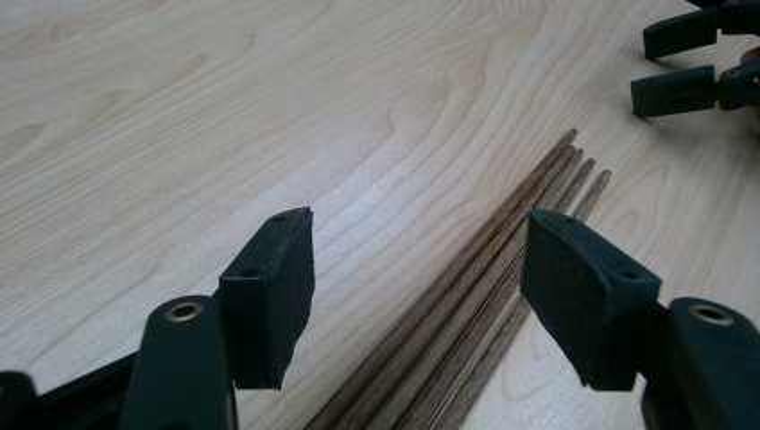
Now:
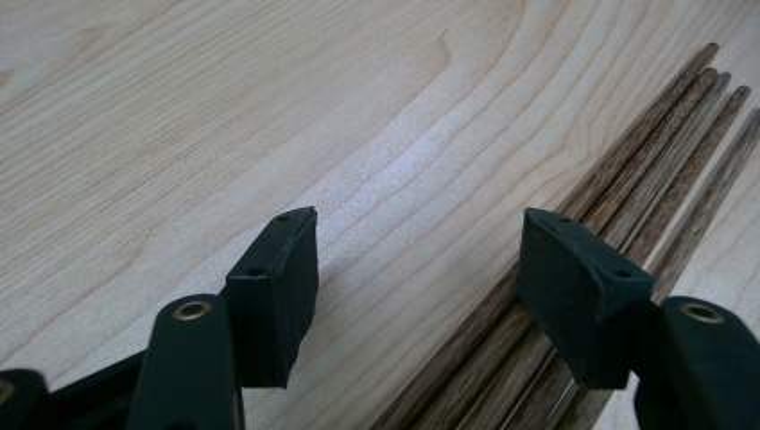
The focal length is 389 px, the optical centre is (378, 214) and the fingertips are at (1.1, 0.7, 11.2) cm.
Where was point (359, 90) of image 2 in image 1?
[326, 150]
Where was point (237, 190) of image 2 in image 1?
[234, 222]
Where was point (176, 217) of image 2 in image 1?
[186, 241]
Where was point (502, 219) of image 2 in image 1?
[428, 246]
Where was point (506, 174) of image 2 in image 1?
[432, 214]
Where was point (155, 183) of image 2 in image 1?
[168, 215]
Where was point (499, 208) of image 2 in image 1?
[426, 239]
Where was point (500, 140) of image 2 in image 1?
[429, 190]
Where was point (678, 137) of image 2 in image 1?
[548, 191]
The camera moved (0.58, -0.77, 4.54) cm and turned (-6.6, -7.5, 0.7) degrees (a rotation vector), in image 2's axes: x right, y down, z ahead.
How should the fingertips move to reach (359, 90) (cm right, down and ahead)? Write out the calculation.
In image 1: (326, 150)
Lens distortion: small
With the camera's turn undone = (326, 150) rotated by (6.6, 7.5, -0.7) degrees = (376, 104)
Parallax in x = 376 - 359 = 17 px
Pixels from centre = 376 - 378 = -2 px
Depth = (focal length * move right - pixels from centre * move ahead) / parallax = (389 * 0.58 - (-2) * 4.54) / 17 = (225.62 - (-9.08)) / 17 = 234.7 / 17 = 13.8 cm
Right of the camera = (x - centre x) * depth / focal length = (359 - 378) * 13.8 / 389 = -0.7 cm
Down from the camera = (y - centre y) * depth / focal length = (90 - 214) * 13.8 / 389 = -4.4 cm
Offset = (right, down, depth) - fingertips = (-0.7, -4.4, 13.8) - (1.1, 0.7, 11.2) = (-1.8, -5.1, 2.6) cm
Between the fingers? no
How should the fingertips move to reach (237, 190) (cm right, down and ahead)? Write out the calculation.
In image 1: (234, 222)
Lens distortion: small
With the camera's turn undone = (234, 222) rotated by (6.6, 7.5, -0.7) degrees = (289, 179)
Parallax in x = 289 - 237 = 52 px
Pixels from centre = 289 - 378 = -89 px
Depth = (focal length * move right - pixels from centre * move ahead) / parallax = (389 * 0.58 - (-89) * 4.54) / 52 = (225.62 - (-404.06)) / 52 = 629.68 / 52 = 12.1 cm
Right of the camera = (x - centre x) * depth / focal length = (237 - 378) * 12.1 / 389 = -4.4 cm
Down from the camera = (y - centre y) * depth / focal length = (190 - 214) * 12.1 / 389 = -0.7 cm
Offset = (right, down, depth) - fingertips = (-4.4, -0.7, 12.1) - (1.1, 0.7, 11.2) = (-5.5, -1.4, 0.9) cm
Between the fingers? no
